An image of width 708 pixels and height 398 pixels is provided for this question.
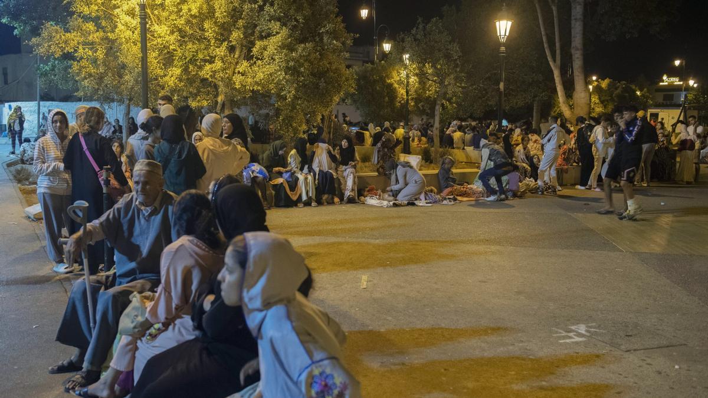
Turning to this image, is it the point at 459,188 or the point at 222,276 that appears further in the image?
the point at 459,188

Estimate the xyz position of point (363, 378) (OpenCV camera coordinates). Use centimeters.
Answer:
(6, 127, 468)

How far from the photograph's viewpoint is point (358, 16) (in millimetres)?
44188

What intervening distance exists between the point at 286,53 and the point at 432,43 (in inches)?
408

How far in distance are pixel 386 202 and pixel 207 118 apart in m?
6.76

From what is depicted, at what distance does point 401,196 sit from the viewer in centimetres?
1369

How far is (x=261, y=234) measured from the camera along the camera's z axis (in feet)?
8.89

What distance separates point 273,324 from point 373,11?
3279 cm

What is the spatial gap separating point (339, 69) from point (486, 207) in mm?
4594

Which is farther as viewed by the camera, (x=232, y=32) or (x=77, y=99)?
(x=77, y=99)

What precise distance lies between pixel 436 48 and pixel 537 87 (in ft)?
40.8

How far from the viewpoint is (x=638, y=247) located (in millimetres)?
9359

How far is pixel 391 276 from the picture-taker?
24.8 feet

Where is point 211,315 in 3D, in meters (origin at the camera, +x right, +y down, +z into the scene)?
(-0.67, 0.55, 3.12)

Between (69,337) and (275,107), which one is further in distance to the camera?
(275,107)

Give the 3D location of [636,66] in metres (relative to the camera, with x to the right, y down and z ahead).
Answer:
(19.22, -8.98, 45.00)

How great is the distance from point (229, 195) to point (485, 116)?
48.3 meters

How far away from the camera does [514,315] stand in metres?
6.16

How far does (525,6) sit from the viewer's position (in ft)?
97.6

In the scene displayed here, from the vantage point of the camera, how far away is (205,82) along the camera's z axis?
1509cm

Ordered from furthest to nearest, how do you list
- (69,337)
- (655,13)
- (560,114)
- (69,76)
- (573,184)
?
(560,114), (69,76), (655,13), (573,184), (69,337)

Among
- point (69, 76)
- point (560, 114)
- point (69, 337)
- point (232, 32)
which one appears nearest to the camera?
point (69, 337)

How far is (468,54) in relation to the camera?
24.2 metres
